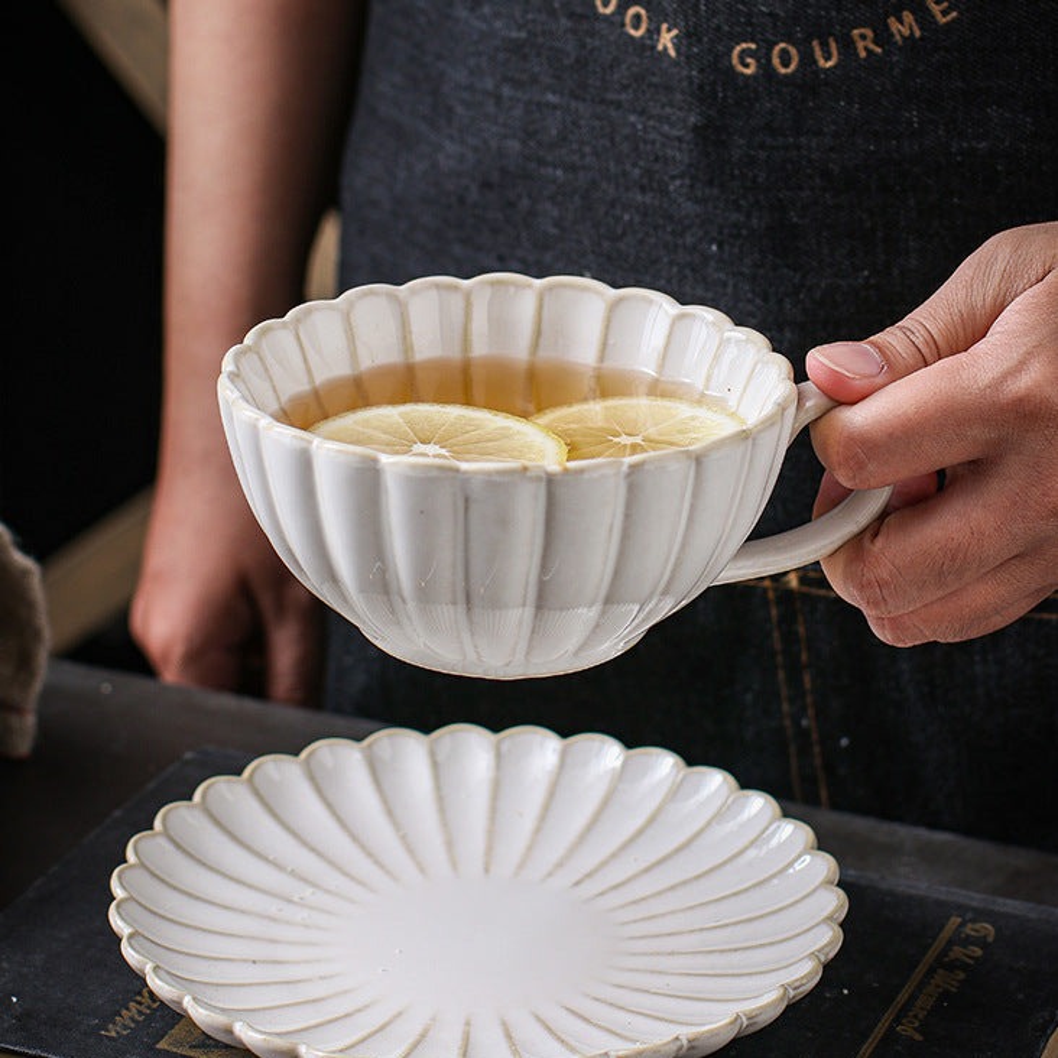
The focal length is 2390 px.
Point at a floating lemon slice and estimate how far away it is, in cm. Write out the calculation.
Pixel: (447, 432)
Endpoints: (311, 427), (562, 444)
Span in the image = √((562 − 311)² + (444 − 427)²) = 252 px
True span ≈ 5.2 cm
Distance = focal length × true span ÷ span in the image = 2390 × 5.2 ÷ 252 = 49.3 cm
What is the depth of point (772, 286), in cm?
67.2
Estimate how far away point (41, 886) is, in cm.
58.0
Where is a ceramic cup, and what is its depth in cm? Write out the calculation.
Pixel: (496, 516)
Endpoints: (236, 458), (883, 499)
Span in the image = √((883 − 236)² + (499 − 458)²) = 648 px
True span ≈ 13.0 cm
Distance = focal length × true span ÷ span in the image = 2390 × 13.0 ÷ 648 = 47.9 cm
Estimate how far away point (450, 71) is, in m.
0.710
